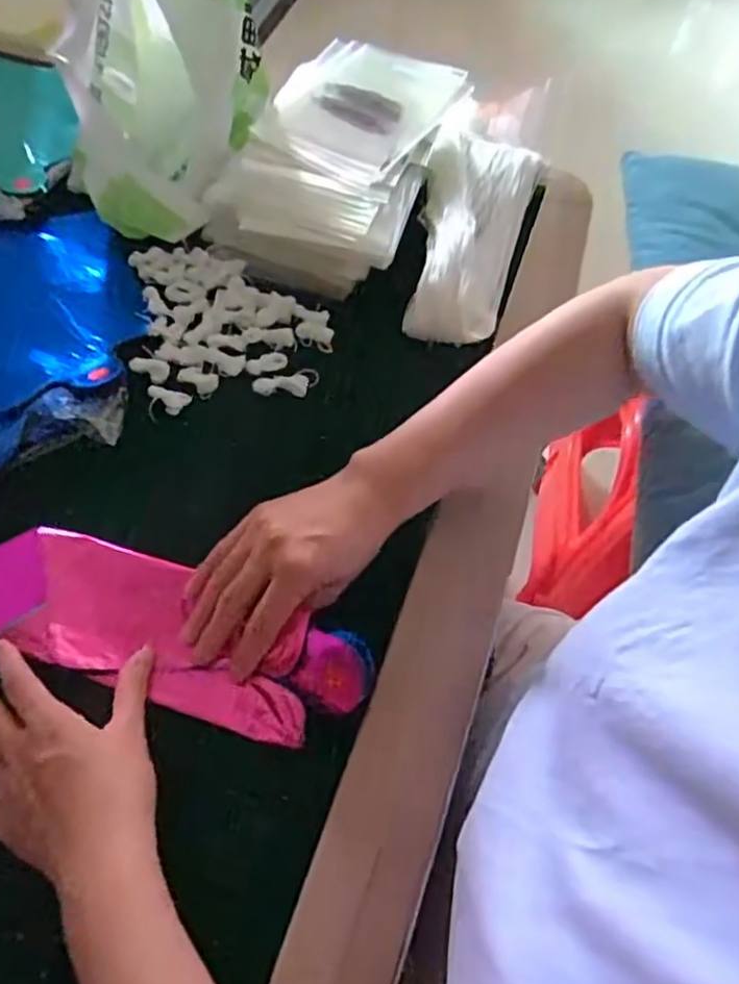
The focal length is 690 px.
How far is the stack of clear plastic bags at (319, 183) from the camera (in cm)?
62.4
